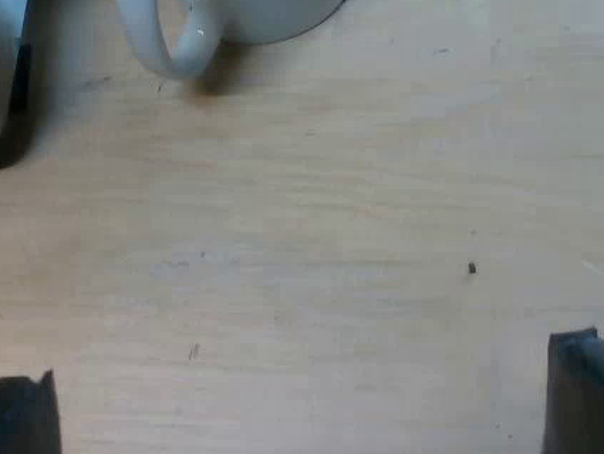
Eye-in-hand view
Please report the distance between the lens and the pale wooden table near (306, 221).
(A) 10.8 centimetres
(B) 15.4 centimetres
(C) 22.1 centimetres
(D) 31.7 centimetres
D
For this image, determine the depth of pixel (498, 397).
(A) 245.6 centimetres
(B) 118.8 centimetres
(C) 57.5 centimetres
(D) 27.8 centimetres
D
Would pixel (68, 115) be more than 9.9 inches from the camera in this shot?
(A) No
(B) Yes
B
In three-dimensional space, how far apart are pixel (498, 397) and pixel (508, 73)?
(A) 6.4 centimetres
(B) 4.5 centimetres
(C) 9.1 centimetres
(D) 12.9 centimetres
D
